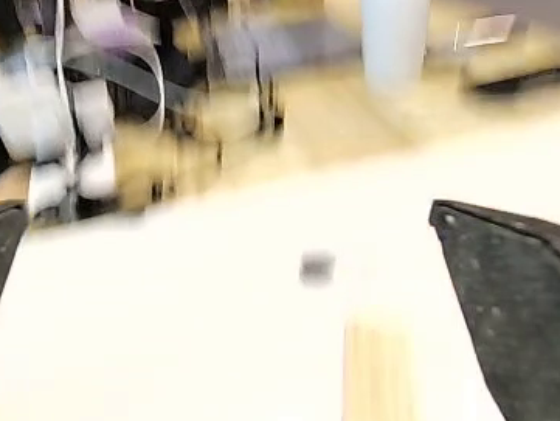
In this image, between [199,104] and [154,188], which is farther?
[199,104]

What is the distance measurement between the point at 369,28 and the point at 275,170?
0.781ft

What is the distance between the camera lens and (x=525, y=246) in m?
0.07

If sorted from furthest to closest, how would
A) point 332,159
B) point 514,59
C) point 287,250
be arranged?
point 514,59, point 332,159, point 287,250

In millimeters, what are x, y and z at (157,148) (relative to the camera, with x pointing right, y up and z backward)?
(-146, 74, -544)

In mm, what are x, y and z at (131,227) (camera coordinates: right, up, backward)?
(-137, -16, -420)

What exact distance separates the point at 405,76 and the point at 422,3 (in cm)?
8.8

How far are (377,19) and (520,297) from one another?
21.94 inches

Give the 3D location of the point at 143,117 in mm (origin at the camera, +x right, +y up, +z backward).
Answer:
(-179, 122, -594)

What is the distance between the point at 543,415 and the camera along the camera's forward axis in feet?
0.23

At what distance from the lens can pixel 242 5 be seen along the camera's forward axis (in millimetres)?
1085

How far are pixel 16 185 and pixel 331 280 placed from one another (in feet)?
1.23

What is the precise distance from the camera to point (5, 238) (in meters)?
0.08

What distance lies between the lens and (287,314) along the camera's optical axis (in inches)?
13.06

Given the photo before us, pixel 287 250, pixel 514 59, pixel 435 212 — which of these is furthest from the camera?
pixel 514 59

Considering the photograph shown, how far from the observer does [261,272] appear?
0.36 meters

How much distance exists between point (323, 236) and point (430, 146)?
6.69 inches

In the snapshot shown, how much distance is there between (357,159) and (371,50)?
19.6cm

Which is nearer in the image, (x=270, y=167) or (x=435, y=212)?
(x=435, y=212)

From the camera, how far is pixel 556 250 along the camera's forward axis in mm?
69

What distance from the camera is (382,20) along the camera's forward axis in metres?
0.57

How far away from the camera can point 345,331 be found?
31.5cm

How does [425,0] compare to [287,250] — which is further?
[425,0]
